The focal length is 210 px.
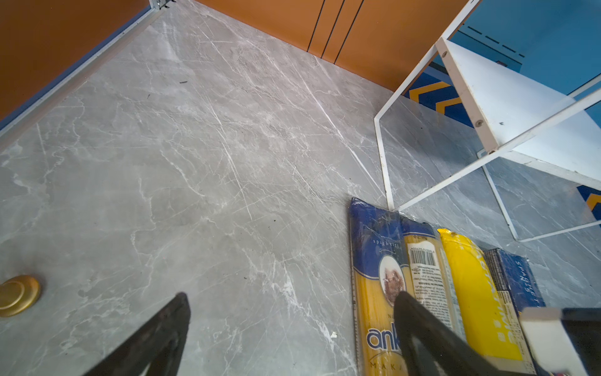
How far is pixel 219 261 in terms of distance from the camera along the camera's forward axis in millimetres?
239

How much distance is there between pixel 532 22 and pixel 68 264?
792mm

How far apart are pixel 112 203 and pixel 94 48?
0.999 ft

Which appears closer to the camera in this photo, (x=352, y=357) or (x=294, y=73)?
(x=352, y=357)

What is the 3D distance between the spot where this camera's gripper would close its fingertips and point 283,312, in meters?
0.163

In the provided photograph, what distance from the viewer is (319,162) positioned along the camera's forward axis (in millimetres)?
350

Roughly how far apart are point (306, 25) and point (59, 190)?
1.676 feet

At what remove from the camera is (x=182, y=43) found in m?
0.383

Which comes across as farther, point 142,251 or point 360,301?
point 360,301

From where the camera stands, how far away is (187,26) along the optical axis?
409 mm

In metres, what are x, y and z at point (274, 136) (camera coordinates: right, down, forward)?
(-0.031, -0.074, 0.347)

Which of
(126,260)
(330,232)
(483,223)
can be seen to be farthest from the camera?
(483,223)

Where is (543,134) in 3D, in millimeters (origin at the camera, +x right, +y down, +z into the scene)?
(305, -57, 257)

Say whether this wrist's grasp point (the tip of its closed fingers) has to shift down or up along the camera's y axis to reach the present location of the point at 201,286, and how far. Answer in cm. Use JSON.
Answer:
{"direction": "down", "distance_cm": 5.0}

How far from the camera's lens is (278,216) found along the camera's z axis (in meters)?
0.285

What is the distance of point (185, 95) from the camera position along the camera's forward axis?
33.2cm

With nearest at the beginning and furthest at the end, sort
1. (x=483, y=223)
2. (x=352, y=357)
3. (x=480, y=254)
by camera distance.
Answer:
(x=352, y=357) → (x=480, y=254) → (x=483, y=223)

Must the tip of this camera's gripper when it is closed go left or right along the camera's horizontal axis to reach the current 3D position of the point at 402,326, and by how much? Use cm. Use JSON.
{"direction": "right", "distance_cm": 4.7}

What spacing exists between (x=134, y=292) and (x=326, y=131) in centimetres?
34.1

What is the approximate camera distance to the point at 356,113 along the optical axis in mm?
440

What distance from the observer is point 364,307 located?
0.799ft

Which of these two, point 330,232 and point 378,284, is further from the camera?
point 330,232

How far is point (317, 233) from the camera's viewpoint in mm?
291

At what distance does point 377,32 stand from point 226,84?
1.150 feet

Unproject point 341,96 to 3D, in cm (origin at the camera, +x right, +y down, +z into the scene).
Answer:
(10.5, -17.8, 45.3)

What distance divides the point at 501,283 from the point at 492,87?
0.861 feet

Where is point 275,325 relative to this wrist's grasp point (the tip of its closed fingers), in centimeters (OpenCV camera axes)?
(-1.8, 9.1, 13.3)
